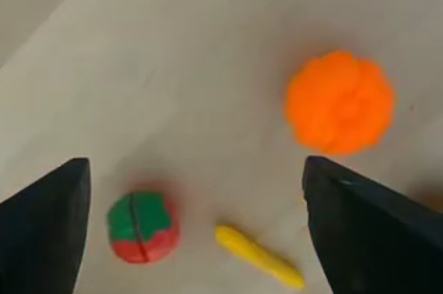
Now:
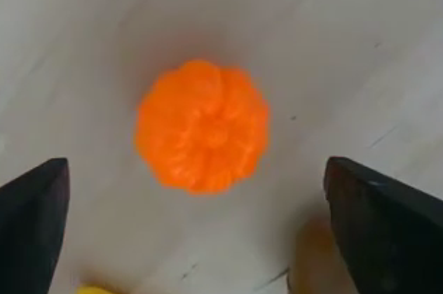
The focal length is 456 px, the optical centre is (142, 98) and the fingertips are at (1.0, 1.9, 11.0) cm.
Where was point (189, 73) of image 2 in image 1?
[332, 60]
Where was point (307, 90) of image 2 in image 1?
[430, 82]
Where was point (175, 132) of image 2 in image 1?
[316, 103]
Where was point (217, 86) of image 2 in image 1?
[354, 71]
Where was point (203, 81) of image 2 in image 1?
[343, 67]
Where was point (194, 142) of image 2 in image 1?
[331, 112]
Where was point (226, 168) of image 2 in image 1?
[355, 135]
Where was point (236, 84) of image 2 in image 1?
[369, 71]
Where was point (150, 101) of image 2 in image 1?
[299, 78]
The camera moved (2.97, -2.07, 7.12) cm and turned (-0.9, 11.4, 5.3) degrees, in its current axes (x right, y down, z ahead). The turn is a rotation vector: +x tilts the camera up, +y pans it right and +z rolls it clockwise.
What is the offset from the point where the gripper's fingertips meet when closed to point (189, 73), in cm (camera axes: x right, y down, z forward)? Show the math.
Match in image 1: (332, 60)
Lens distortion: small
Without the rotation = (332, 60) rotated by (0.9, -11.4, -5.3) degrees = (228, 43)
Parallax in x = 228 − 189 = 39 px
Pixels from centre = 228 − 142 = 86 px
Depth = (focal length × move right − pixels from centre × move ahead) / parallax = (456 × 2.97 − 86 × 7.12) / 39 = (1354.32 − 612.32) / 39 = 742 / 39 = 19.0 cm
Right of the camera = (x − centre x) × depth / focal length = (189 − 142) × 19.0 / 456 = 2.0 cm
Down from the camera = (y − centre y) × depth / focal length = (73 − 98) × 19.0 / 456 = -1.0 cm
From the fingertips = (right, down, depth) − fingertips = (2.0, -1.0, 19.0) − (1.0, 1.9, 11.0) = (1.0, -2.9, 8.0) cm
Between the fingers? no
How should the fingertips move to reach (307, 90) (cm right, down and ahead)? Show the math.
Match in image 1: (430, 82)
Lens distortion: small
Without the rotation = (430, 82) rotated by (0.9, -11.4, -5.3) degrees = (314, 57)
Parallax in y = 57 − 90 = -33 px
Pixels from centre = 57 − 98 = -41 px
Depth = (focal length × move down − pixels from centre × move ahead) / parallax = (456 × (-2.07) − (-41) × 7.12) / (-33) = (-943.92 − (-291.92)) / (-33) = -652 / (-33) = 19.8 cm
Right of the camera = (x − centre x) × depth / focal length = (307 − 142) × 19.8 / 456 = 7.2 cm
Down from the camera = (y − centre y) × depth / focal length = (90 − 98) × 19.8 / 456 = -0.3 cm
From the fingertips = (right, down, depth) − fingertips = (7.2, -0.3, 19.8) − (1.0, 1.9, 11.0) = (6.2, -2.2, 8.8) cm
Between the fingers? no
